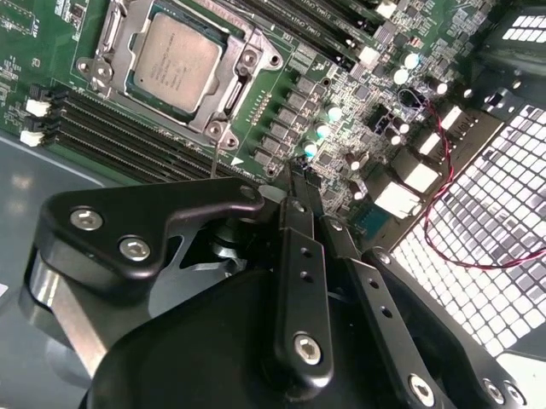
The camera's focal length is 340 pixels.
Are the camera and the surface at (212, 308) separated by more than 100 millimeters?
No
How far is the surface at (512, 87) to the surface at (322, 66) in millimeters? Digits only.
100
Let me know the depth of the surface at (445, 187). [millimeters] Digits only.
190
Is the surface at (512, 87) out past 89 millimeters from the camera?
Yes
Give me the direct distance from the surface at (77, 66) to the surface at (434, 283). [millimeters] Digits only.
228
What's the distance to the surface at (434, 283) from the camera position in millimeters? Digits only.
168
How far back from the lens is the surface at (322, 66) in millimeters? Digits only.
192
